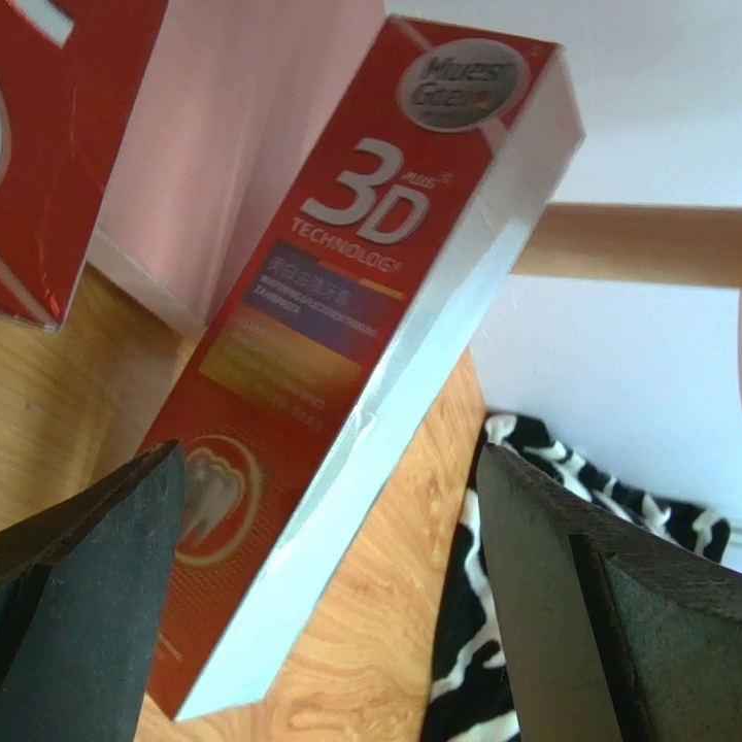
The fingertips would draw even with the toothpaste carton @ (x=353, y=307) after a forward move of 28 millimetres.
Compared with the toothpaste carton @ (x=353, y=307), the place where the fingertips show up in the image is lower.
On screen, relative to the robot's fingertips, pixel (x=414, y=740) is lower.
